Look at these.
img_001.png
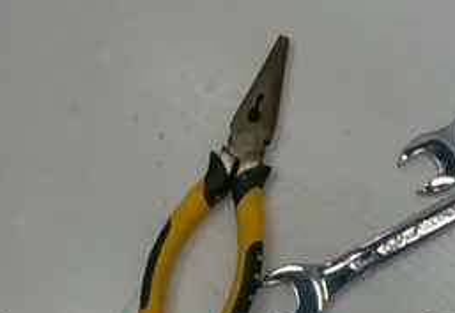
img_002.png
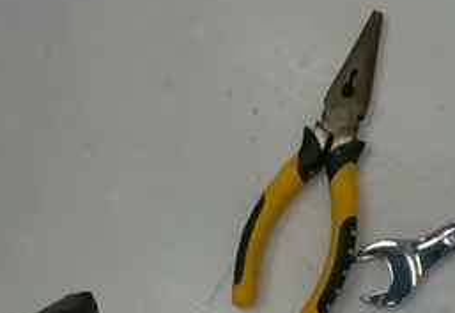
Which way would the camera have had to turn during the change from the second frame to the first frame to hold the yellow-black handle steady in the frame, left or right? left
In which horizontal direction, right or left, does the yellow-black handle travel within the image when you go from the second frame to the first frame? left
